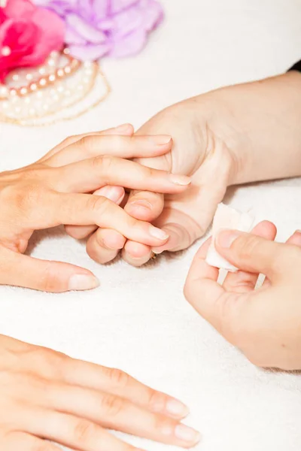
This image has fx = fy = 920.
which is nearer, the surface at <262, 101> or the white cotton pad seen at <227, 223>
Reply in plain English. Weighing the surface at <262, 101> against the white cotton pad seen at <227, 223> for camera distance, the nearer is the white cotton pad seen at <227, 223>.
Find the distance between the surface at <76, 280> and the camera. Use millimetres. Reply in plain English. From where the picture was taken, the surface at <76, 280> is about 504 millimetres away.
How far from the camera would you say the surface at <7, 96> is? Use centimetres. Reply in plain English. The camera is separated from the surface at <7, 96> by 62.2 centimetres.
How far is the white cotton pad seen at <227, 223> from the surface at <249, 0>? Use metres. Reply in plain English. Going straight from the white cotton pad seen at <227, 223> to the surface at <249, 0> covers 0.278 metres.
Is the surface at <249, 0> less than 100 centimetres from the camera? Yes
